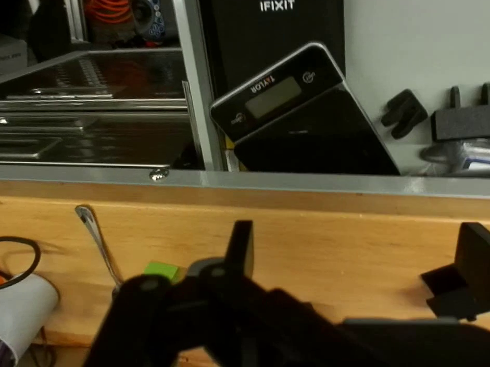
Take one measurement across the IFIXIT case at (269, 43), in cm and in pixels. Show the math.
Physical span ≈ 14.7 cm
Edges: (205, 45), (344, 41)
Span in the image = √((344 − 205)² + (45 − 41)²) = 139 px
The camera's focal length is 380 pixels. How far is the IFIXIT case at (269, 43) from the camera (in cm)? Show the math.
Depth = focal length × physical span ÷ span in the image = 380 × 14.7 ÷ 139 = 40.2 cm
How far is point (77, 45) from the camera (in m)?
1.190
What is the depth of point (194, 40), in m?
0.385
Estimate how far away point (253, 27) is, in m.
0.383
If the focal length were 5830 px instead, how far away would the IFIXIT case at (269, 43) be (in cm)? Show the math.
Depth = focal length × physical span ÷ span in the image = 5830 × 14.7 ÷ 139 = 616.6 cm
